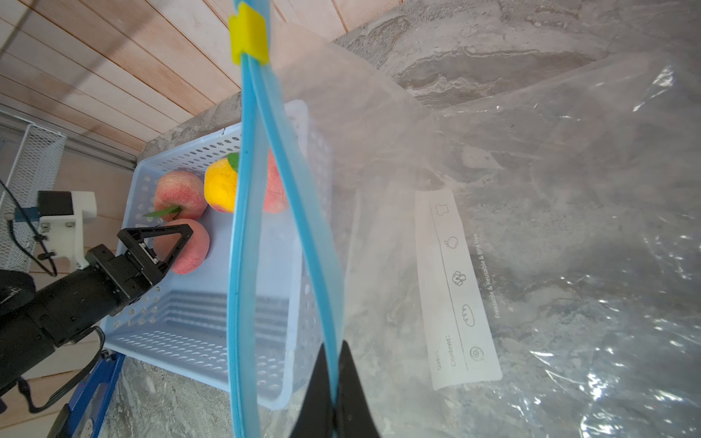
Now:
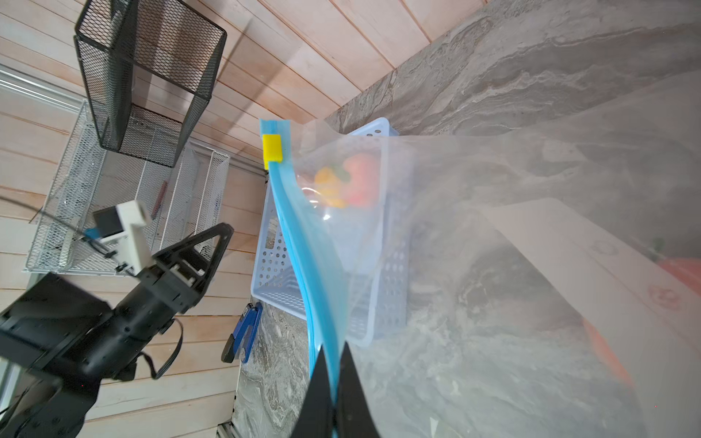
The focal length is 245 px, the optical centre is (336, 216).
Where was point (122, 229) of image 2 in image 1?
moved
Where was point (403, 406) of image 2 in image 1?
out of view
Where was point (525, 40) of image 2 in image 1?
[441, 45]
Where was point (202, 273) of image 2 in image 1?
moved
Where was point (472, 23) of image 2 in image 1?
[389, 20]
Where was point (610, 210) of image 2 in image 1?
[523, 217]
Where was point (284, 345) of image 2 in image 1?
[160, 404]
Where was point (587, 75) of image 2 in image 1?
[496, 86]
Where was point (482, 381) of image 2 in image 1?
[415, 412]
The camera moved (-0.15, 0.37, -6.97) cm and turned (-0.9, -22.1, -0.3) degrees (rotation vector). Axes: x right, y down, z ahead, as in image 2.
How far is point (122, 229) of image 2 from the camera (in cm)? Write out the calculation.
Same point in image 1: it moved, so can't triangulate
Depth ≈ 26.6 cm
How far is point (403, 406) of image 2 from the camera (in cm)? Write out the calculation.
Same point in image 1: out of view, so can't triangulate
Depth ≈ 30.3 cm
